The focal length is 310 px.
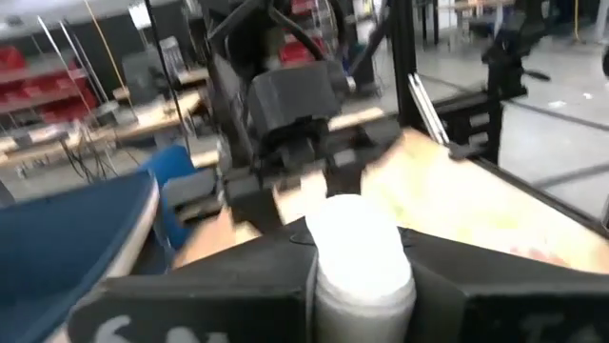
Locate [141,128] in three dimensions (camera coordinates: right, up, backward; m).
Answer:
(-0.908, 0.252, -1.678)

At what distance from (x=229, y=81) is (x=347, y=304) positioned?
19.4cm

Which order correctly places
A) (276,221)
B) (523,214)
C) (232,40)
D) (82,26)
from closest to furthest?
(232,40) < (276,221) < (523,214) < (82,26)

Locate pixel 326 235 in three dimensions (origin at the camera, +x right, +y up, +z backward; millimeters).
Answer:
(5, -15, -77)

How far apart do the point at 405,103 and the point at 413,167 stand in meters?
0.19

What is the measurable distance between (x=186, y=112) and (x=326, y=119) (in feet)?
6.00

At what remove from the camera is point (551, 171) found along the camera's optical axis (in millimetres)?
1784

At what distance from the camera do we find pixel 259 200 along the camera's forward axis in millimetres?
212

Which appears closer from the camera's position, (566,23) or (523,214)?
(523,214)

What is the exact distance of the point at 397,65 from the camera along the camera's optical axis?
609mm

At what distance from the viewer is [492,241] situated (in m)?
0.33

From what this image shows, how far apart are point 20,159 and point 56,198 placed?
6.049ft

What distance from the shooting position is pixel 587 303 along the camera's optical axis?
0.127ft

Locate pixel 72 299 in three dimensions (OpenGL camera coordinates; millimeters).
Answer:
(-149, -80, -194)

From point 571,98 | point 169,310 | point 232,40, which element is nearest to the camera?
point 169,310

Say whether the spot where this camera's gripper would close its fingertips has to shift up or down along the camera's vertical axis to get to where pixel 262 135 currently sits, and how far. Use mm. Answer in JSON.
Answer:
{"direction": "up", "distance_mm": 42}

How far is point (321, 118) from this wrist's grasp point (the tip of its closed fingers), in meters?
0.09

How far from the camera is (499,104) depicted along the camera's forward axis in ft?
2.21

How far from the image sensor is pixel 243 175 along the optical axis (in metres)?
0.22

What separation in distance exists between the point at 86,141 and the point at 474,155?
1.90 m

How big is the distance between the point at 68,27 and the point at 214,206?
5.11m

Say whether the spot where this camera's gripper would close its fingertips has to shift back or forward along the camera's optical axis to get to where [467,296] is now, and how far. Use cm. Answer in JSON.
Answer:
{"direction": "back", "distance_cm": 7.1}

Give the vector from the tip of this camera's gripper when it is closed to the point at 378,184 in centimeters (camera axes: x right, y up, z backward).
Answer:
(10.2, 0.3, -37.7)

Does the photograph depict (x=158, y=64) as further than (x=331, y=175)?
Yes

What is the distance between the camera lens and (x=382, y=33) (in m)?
0.58

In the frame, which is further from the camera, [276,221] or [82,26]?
[82,26]

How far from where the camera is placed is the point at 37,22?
3.76 meters
